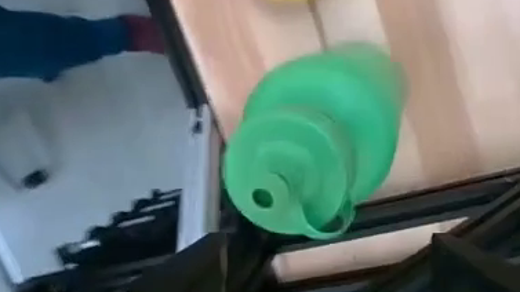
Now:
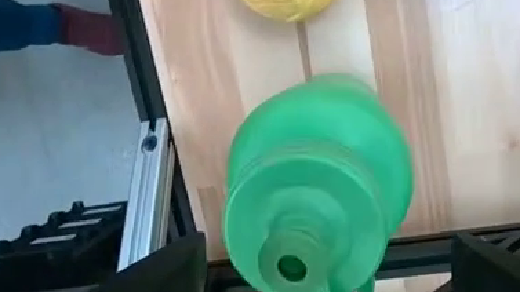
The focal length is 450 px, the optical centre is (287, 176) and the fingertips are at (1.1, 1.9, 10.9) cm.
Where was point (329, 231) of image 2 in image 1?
[300, 173]
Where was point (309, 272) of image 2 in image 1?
[276, 200]
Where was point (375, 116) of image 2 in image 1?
[358, 77]
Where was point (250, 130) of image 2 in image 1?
[254, 104]
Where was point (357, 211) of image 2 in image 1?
[322, 155]
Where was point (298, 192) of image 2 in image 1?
[275, 145]
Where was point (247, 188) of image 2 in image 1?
[239, 147]
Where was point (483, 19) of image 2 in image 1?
out of view
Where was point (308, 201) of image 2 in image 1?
[283, 152]
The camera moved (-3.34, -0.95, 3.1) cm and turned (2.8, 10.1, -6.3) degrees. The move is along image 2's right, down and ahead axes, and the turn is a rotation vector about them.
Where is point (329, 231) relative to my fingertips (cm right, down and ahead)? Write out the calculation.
In image 1: (300, 173)
Lens distortion: small
With the camera's turn undone = (300, 173) rotated by (-2.8, -10.1, 6.3) degrees = (219, 192)
Shift in x = 219 − 329 = -110 px
Pixels from centre = 219 − 287 = -68 px
Depth = (focal length × move right − pixels from centre × move ahead) ÷ shift = (450 × (-3.34) − (-68) × 3.1) ÷ (-110) = (-1503 − (-210.8)) ÷ (-110) = -1292.2 ÷ (-110) = 11.7 cm
Right of the camera = (x − centre x) × depth ÷ focal length = (329 − 287) × 11.7 ÷ 450 = 1.1 cm
Down from the camera = (y − centre y) × depth ÷ focal length = (231 − 176) × 11.7 ÷ 450 = 1.4 cm
From the fingertips = (right, down, depth) − fingertips = (1.1, 1.4, 11.7) − (1.1, 1.9, 10.9) = (0.0, -0.5, 0.8) cm
Would closing now pinch that exact spot? maybe
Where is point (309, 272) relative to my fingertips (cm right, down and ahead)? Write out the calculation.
In image 1: (276, 200)
Lens distortion: small
With the camera's turn undone = (276, 200) rotated by (-2.8, -10.1, 6.3) degrees = (192, 217)
Shift in x = 192 − 309 = -117 px
Pixels from centre = 192 − 287 = -95 px
Depth = (focal length × move right − pixels from centre × move ahead) ÷ shift = (450 × (-3.34) − (-95) × 3.1) ÷ (-117) = (-1503 − (-294.5)) ÷ (-117) = -1208.5 ÷ (-117) = 10.3 cm
Right of the camera = (x − centre x) × depth ÷ focal length = (309 − 287) × 10.3 ÷ 450 = 0.5 cm
Down from the camera = (y − centre y) × depth ÷ focal length = (272 − 176) × 10.3 ÷ 450 = 2.2 cm
From the fingertips = (right, down, depth) − fingertips = (0.5, 2.2, 10.3) − (1.1, 1.9, 10.9) = (-0.6, 0.3, -0.6) cm
Would closing now pinch that exact spot? yes
